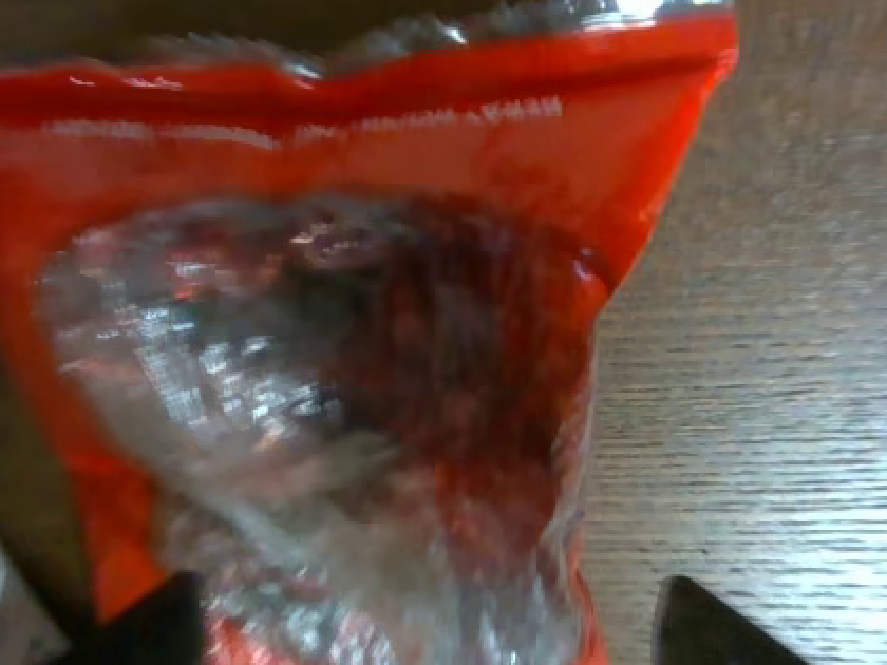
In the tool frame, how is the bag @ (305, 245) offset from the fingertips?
16 millimeters to the left, 47 millimeters up, 16 millimeters forward
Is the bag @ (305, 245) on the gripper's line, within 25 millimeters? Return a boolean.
False
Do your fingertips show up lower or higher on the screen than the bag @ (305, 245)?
Lower
